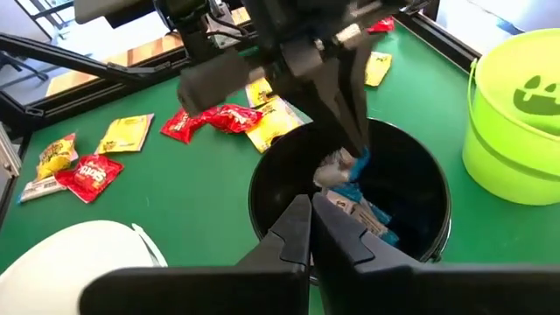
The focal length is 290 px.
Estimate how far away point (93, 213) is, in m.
0.394
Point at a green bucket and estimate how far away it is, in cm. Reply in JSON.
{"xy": [516, 131], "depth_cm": 22.1}
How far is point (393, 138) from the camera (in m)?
0.243
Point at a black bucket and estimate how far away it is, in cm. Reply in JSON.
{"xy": [411, 166], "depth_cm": 24.2}
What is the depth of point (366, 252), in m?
0.063
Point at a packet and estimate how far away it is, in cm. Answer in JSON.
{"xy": [345, 168], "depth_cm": 21.7}
